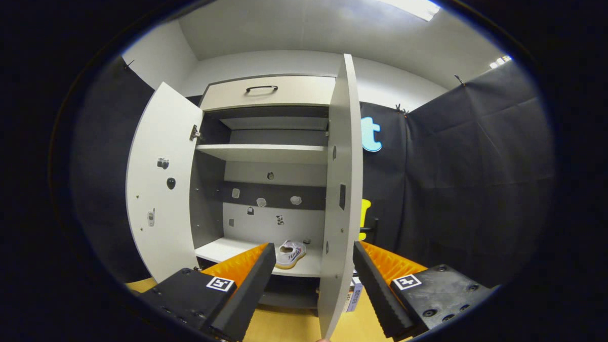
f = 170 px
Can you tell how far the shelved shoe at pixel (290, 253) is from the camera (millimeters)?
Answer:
473 mm
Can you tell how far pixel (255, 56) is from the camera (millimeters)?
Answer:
1173 mm
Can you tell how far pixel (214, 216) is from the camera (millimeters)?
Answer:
642 mm
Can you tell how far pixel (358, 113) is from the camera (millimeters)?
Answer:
204 mm
